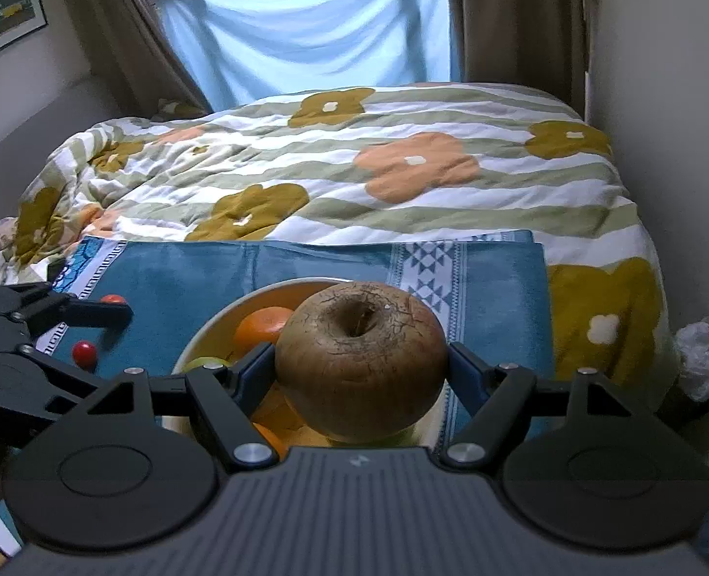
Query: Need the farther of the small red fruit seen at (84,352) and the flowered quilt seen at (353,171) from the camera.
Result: The flowered quilt.
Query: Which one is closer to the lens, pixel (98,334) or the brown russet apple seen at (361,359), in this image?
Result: The brown russet apple seen at (361,359).
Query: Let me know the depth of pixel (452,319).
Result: Approx. 28.3 cm.
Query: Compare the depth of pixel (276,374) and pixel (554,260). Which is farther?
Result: Pixel (554,260).
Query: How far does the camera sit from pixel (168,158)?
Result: Approx. 105.0 cm.
